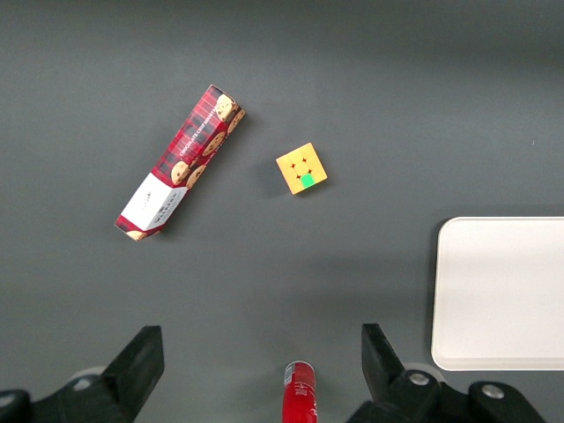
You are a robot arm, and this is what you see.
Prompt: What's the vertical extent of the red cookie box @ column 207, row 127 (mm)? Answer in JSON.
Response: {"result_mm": 88}

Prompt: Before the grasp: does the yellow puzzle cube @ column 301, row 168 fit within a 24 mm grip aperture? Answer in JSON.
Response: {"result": false}

